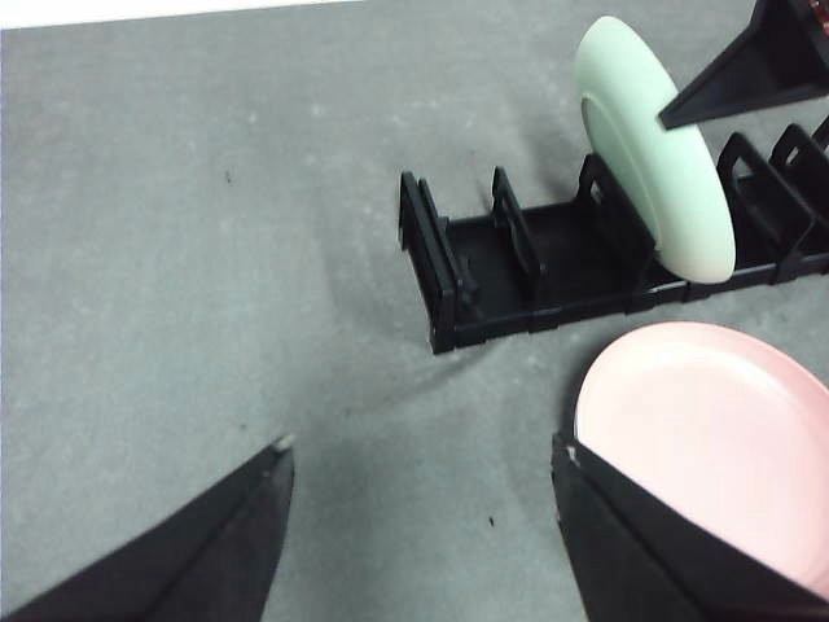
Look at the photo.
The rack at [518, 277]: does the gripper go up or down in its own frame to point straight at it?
Down
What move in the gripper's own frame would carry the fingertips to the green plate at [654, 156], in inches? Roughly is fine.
5 in to the right, 1 in up, 10 in forward
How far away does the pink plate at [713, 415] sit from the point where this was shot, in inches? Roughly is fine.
17 in
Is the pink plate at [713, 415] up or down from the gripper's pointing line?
Down
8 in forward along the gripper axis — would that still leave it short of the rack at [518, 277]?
Yes
